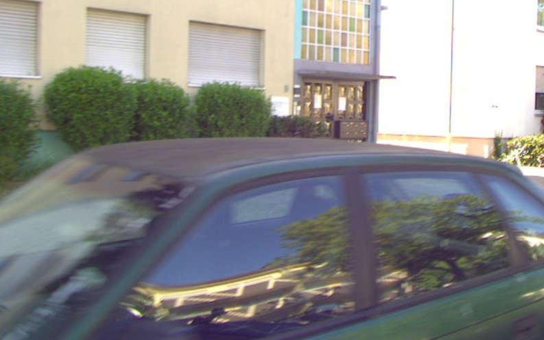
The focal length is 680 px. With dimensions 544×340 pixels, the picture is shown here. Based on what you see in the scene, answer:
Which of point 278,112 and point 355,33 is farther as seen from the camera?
point 355,33

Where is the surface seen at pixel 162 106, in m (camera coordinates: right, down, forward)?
(-1.97, -1.12, 12.54)

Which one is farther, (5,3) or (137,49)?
(137,49)

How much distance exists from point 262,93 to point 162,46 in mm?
2144

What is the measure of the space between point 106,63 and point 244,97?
2.67 meters

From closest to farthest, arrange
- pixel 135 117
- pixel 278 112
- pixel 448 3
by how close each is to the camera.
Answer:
pixel 135 117
pixel 278 112
pixel 448 3

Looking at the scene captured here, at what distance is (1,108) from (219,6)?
196 inches

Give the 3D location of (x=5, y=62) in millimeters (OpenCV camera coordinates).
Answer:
(-4554, -1789, 12038)

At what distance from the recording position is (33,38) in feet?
40.3

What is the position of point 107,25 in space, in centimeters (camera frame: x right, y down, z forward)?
(-309, -264, 1303)

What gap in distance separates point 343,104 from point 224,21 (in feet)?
12.6

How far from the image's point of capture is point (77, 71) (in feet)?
38.4

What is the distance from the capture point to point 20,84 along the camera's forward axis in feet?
39.3

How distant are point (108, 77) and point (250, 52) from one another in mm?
3988

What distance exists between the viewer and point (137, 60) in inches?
529

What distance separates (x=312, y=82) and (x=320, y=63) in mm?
470

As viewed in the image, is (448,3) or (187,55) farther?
(448,3)

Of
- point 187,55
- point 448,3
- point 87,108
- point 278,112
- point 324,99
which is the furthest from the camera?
point 448,3

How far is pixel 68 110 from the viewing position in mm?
11596

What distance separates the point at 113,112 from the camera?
1175 centimetres

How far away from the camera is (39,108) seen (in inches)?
482

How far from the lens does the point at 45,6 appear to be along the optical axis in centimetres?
1215

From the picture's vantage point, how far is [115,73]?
481 inches
